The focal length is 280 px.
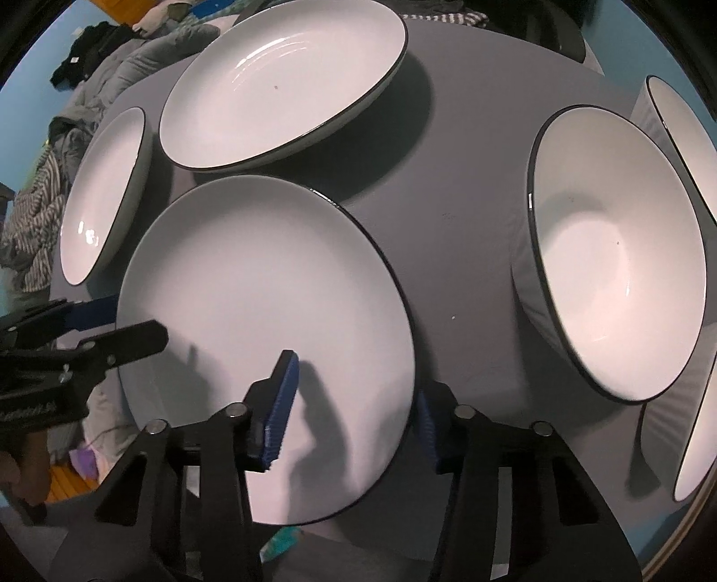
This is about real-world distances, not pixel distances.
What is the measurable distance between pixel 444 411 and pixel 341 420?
0.180 ft

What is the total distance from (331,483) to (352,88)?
0.211 m

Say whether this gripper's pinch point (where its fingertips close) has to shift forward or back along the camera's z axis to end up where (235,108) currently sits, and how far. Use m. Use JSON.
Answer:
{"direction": "forward", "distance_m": 0.023}

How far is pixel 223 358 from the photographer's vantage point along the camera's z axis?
0.458 feet

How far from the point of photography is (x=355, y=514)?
123 mm

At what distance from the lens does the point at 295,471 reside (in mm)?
120

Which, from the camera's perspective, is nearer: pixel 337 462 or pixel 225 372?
pixel 337 462

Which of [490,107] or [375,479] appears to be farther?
[490,107]

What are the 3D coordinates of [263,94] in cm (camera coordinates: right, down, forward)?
(-5.8, -13.6, 14.8)

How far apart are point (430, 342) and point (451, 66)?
6.97 inches

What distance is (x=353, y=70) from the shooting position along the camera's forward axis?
0.129 metres

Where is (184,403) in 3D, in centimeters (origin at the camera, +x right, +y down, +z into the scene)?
(-10.0, 6.8, 13.7)

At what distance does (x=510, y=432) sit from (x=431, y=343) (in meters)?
0.063

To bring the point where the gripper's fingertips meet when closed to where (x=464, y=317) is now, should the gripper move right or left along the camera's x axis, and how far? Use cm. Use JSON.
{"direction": "right", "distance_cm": 5.3}

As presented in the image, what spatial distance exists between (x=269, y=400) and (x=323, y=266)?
6.2cm

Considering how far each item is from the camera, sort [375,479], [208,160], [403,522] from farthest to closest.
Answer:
[208,160] → [403,522] → [375,479]

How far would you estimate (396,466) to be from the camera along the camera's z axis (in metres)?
0.121

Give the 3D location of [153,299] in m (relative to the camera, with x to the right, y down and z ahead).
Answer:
(-0.117, 0.005, 0.137)

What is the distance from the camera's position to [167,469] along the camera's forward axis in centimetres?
5.0

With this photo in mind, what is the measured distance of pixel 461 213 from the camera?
12.4 centimetres

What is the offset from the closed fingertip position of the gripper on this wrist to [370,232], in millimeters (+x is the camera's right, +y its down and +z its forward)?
(10, -66, 4)

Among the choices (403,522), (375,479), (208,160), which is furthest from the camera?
(208,160)

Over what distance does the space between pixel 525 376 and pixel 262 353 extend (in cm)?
13.4

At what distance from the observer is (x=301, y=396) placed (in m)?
0.126

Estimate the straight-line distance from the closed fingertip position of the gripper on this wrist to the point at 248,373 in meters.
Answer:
0.055

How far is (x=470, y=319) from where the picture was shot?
120mm
